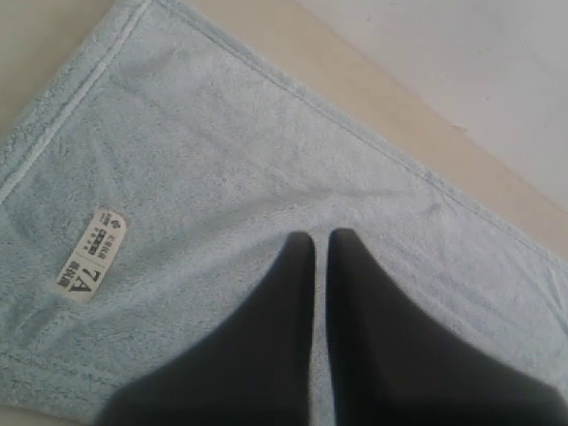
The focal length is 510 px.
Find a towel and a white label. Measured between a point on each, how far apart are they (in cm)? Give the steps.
Towel: at (231, 168), depth: about 39.7 cm
White label: at (91, 265), depth: about 28.0 cm
Offset in the image plane: about 7.5 cm
Depth offset = 39.7 - 28.0 = 11.7 cm
Straight-line distance = sqrt(offset in the image plane^2 + depth offset^2) = sqrt(7.5^2 + 11.7^2) = 13.9 cm
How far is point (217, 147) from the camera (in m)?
0.40
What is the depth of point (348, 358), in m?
0.08
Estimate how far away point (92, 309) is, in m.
0.27
